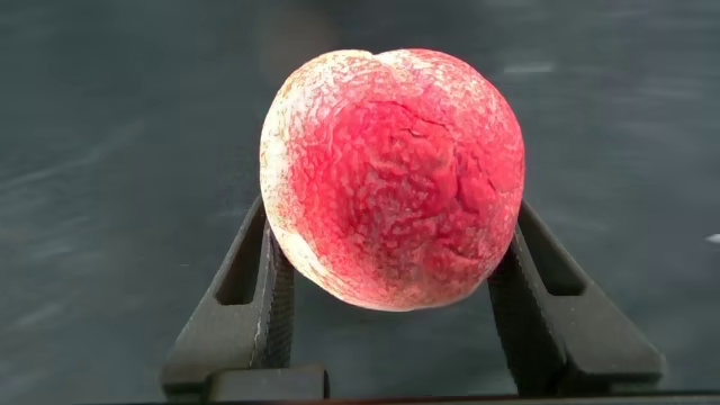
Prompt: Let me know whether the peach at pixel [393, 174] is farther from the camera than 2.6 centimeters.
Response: Yep.

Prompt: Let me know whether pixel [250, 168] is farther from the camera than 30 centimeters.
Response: Nope.

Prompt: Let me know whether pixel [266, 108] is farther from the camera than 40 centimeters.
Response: Nope.

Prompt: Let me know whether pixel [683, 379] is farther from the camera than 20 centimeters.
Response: Yep.

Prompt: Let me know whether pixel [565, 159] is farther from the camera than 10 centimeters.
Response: Yep.

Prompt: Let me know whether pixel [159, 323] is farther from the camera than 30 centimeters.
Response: Nope.

